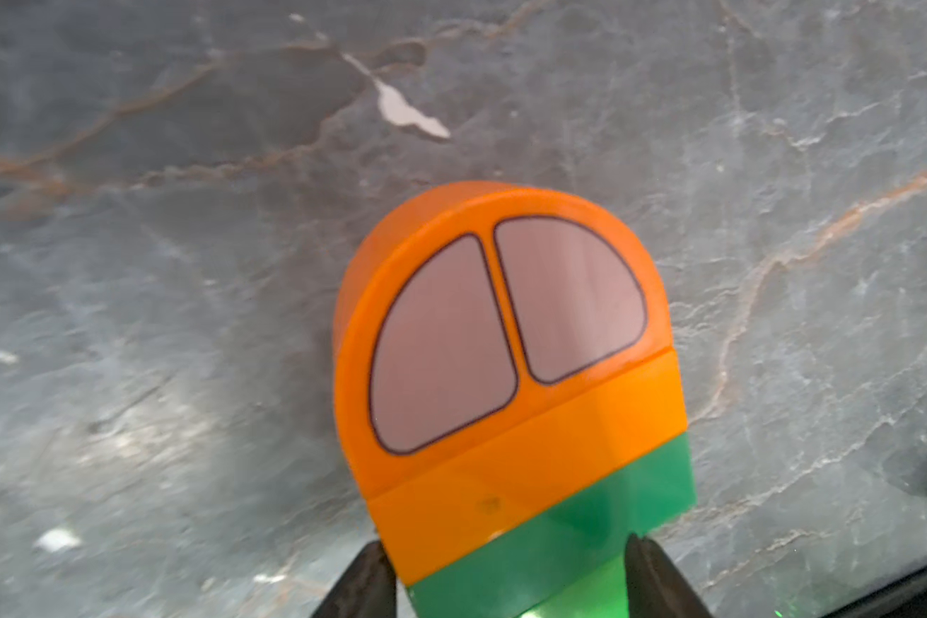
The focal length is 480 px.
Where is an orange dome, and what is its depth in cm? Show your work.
Position in the image: (504, 325)
Edges: (338, 432), (651, 259)
Apparent span = sqrt((651 - 338)**2 + (432 - 259)**2) = 358 px
Actual span ~ 6.0 cm
Distance from the camera = focal length * actual span / apparent span = 480 * 6.0 / 358 = 8.0 cm
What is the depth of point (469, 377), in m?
0.078
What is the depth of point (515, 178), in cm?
10.9
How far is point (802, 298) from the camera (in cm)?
15.2
